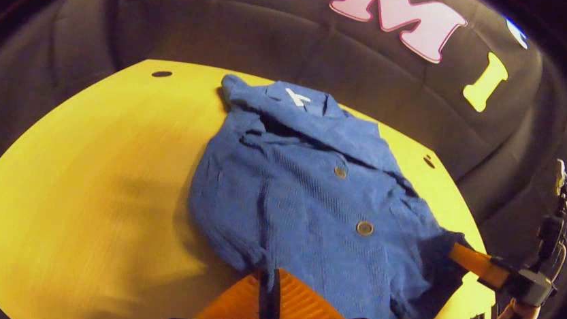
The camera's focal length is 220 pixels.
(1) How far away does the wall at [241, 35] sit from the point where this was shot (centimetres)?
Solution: 48.2 cm
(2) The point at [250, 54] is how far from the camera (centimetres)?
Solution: 52.9 cm
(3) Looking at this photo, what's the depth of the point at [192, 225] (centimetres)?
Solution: 20.2 cm
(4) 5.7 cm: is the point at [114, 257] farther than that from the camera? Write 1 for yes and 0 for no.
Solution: 1
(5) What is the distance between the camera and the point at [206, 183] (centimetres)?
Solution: 24.2 cm
